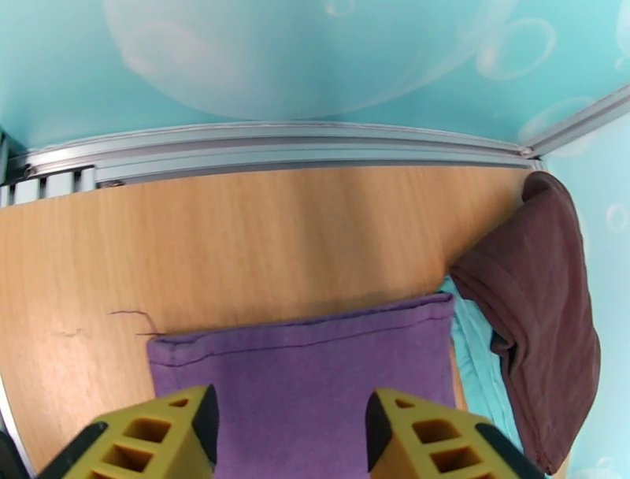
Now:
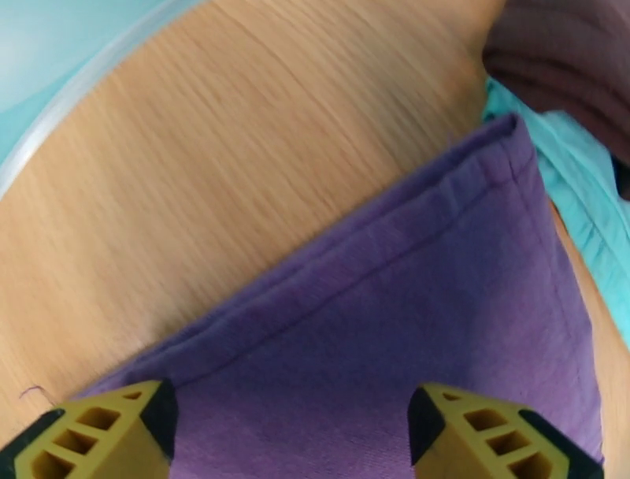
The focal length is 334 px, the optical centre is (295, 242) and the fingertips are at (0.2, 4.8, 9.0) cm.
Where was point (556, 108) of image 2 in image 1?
[471, 299]
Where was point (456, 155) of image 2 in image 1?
[421, 301]
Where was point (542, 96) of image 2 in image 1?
[468, 292]
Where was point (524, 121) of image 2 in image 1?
[454, 299]
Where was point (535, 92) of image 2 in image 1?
[466, 289]
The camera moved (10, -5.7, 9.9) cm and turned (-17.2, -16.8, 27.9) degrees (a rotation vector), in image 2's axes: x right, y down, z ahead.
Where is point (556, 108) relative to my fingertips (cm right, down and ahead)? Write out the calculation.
Match in image 1: (471, 299)
Lens distortion: too large to triangulate
Depth ~ 7.8 cm
Right of the camera ~ 9.1 cm
Down from the camera ~ -4.6 cm
From the fingertips = (right, down, depth) - fingertips = (9.1, -4.6, 7.8) - (0.2, 4.8, 9.0) = (8.9, -9.4, -1.2) cm
If I closed now, would that point be between the fingertips? no
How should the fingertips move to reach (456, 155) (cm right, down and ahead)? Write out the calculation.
Match in image 1: (421, 301)
Lens distortion: too large to triangulate
Depth ~ 9.7 cm
Right of the camera ~ 5.3 cm
Down from the camera ~ -2.9 cm
From the fingertips = (right, down, depth) - fingertips = (5.3, -2.9, 9.7) - (0.2, 4.8, 9.0) = (5.1, -7.7, 0.7) cm
If I closed now, would that point be between the fingertips? no
